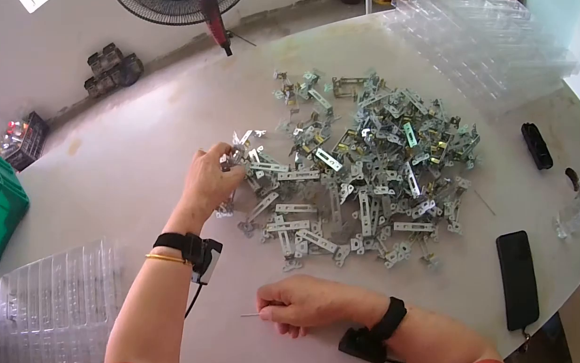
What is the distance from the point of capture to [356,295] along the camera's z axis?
0.34 m

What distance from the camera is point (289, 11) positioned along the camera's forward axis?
2223 millimetres

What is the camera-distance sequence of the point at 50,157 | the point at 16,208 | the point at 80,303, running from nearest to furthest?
the point at 80,303, the point at 16,208, the point at 50,157

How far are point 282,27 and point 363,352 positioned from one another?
2.27m

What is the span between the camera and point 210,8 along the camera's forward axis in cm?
88.4

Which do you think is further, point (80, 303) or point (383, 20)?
point (383, 20)

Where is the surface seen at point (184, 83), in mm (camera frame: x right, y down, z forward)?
(-292, -283, 754)

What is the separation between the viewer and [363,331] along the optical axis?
342 millimetres

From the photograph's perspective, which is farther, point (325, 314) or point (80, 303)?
point (80, 303)

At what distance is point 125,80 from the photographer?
7.119 ft

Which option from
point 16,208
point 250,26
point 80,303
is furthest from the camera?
point 250,26

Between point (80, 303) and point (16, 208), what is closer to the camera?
point (80, 303)

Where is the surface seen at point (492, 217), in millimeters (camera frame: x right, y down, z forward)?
(369, 58, 426)

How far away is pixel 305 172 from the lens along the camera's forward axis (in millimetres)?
477

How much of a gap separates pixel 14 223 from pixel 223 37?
1.00m

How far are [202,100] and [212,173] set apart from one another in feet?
1.16

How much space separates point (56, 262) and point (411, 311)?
0.68 m

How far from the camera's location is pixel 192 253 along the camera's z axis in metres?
0.36

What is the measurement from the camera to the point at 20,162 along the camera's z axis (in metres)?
1.86

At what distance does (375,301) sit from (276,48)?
66.9cm

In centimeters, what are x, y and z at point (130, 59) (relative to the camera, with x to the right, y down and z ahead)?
(-135.9, -110.7, 210.3)

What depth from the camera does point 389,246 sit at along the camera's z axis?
44.2 centimetres

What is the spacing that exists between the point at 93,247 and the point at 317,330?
0.45 m
